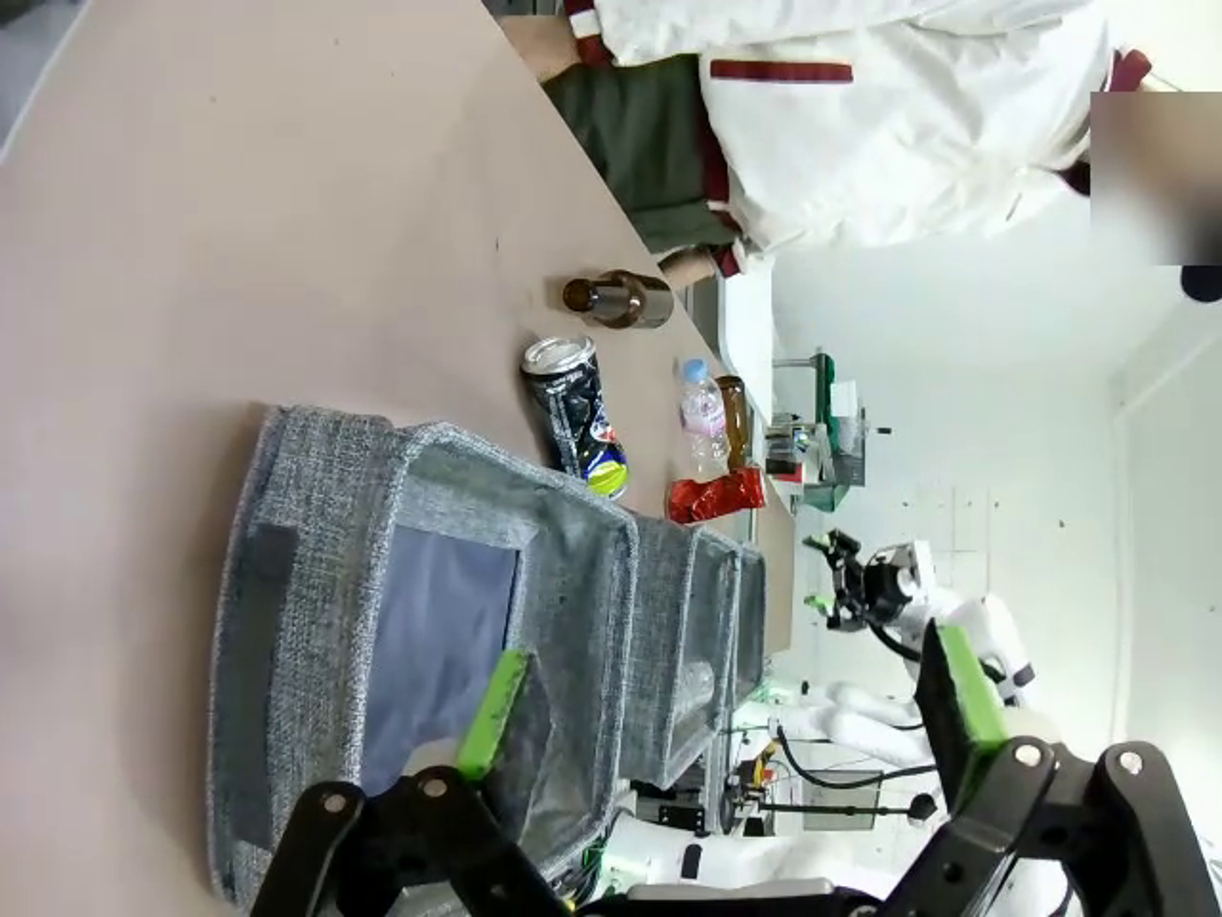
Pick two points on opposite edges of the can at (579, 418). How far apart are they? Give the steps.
Physical size ≈ 4.5 cm
Edges: (548, 427), (605, 411)
Size in pixels = √((605 − 548)² + (427 − 411)²) = 59 px
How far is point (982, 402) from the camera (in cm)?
345.4
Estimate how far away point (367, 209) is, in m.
0.334
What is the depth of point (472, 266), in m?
0.431
